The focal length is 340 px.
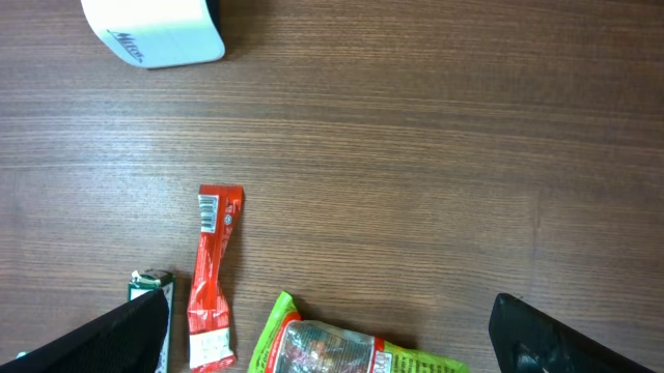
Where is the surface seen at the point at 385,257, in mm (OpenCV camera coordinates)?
(46, 59, 276)

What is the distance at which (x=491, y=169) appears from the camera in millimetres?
276

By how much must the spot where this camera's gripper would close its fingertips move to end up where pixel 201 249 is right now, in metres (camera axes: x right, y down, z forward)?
(-0.098, 0.014, 0.164)

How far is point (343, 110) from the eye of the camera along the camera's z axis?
28.5 centimetres

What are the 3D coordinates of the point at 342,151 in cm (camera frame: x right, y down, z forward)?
(1.2, -2.8, 28.3)

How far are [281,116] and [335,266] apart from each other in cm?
13.4

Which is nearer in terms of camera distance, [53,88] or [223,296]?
[223,296]

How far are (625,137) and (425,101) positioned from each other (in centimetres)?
16.5

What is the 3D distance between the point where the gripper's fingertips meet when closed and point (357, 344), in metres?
0.17

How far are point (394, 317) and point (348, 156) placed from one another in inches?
5.38

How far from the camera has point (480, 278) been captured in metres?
0.27

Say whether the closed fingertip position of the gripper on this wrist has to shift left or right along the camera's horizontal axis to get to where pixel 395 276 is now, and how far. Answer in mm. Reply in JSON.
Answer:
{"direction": "right", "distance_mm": 55}

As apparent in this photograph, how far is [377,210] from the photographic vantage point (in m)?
0.28

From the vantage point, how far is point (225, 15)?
296 mm

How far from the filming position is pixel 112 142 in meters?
0.29

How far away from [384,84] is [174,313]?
0.26 meters

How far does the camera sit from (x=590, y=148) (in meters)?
0.27

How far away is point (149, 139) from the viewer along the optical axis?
29.2 centimetres

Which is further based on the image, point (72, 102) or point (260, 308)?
point (72, 102)

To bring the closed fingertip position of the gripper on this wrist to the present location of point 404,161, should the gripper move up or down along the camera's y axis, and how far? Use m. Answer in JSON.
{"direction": "up", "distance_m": 0.055}

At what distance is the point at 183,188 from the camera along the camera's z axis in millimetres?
287

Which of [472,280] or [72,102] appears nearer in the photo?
[472,280]

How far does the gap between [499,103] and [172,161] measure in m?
0.28

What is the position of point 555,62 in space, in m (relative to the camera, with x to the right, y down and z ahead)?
(0.191, -0.104, 0.280)

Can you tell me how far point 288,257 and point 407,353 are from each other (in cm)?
11.5
